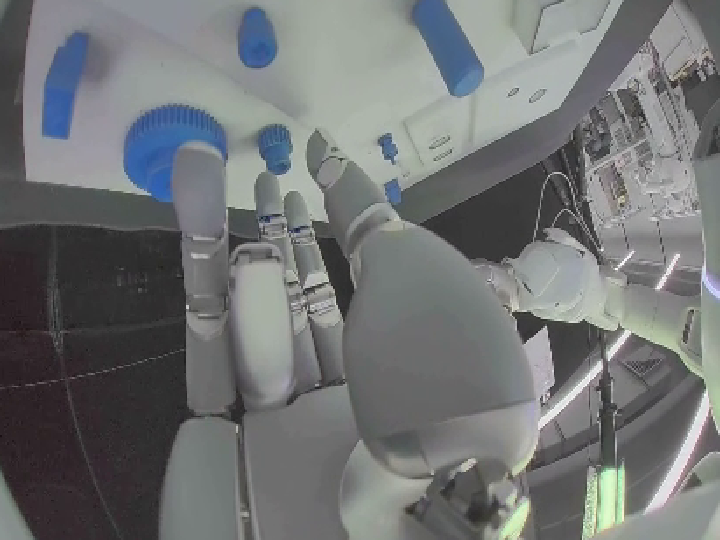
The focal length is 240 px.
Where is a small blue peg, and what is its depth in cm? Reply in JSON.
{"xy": [274, 142], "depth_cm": 13.5}
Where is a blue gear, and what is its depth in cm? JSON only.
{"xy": [176, 142], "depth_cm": 9.2}
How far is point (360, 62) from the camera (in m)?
0.105
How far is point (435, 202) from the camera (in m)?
0.556
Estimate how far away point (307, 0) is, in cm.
6.7
